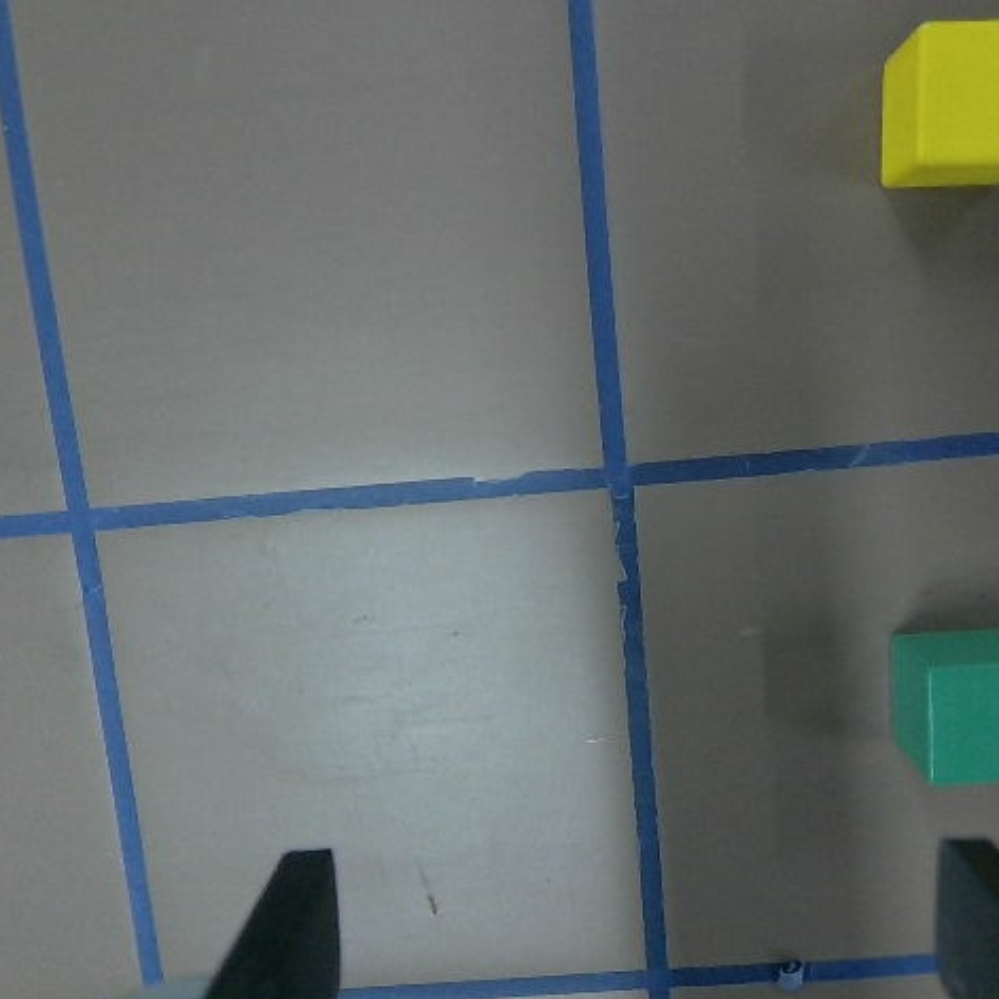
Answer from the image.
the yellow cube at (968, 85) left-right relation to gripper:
right
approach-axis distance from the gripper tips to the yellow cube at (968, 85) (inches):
8.5
